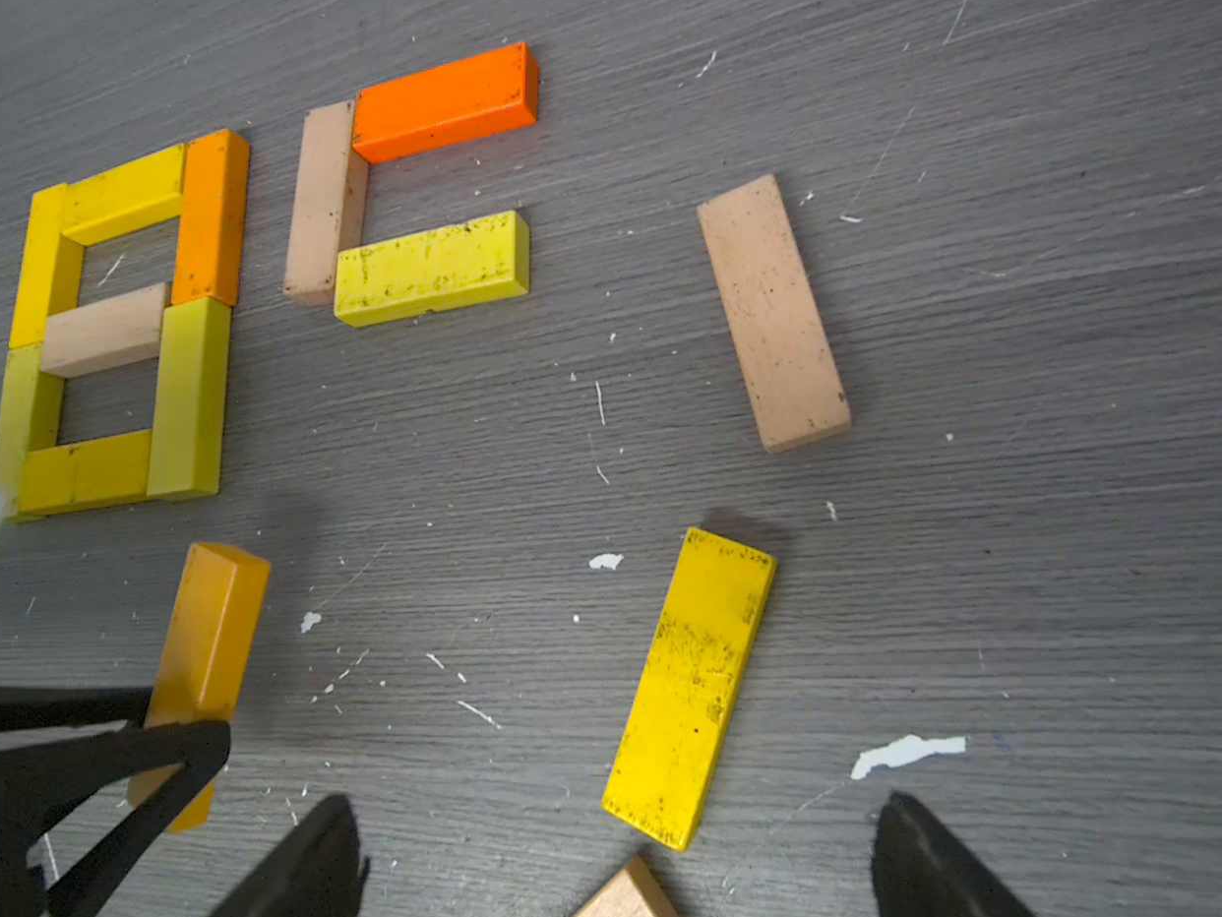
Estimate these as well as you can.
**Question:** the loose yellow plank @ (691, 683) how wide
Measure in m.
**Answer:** 0.031 meters, roughly.

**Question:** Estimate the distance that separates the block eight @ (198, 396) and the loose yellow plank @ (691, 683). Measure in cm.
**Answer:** My estimate is 26.7 centimeters.

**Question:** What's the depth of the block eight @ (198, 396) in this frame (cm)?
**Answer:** 31.7 centimeters.

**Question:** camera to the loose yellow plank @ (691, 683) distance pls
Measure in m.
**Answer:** Looks like 0.214 meters.

